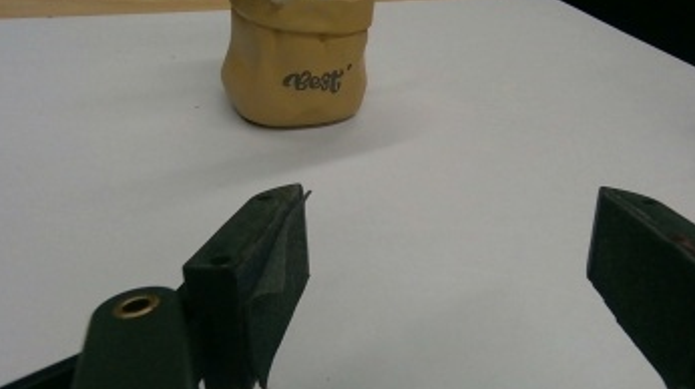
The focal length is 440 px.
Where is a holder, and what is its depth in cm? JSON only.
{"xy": [296, 51], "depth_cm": 22.6}
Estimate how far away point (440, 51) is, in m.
0.397
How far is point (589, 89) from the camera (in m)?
0.400
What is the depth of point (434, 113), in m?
0.308
